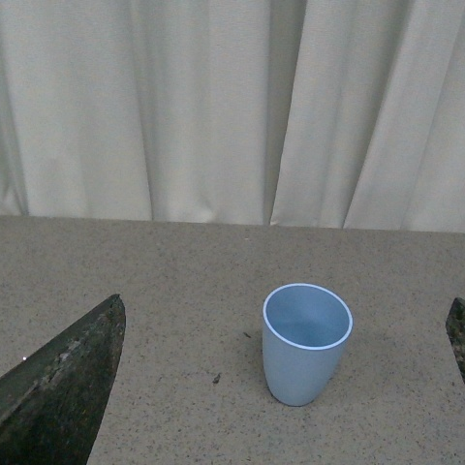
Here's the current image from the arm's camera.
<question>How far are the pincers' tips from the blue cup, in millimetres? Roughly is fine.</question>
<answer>304 mm</answer>
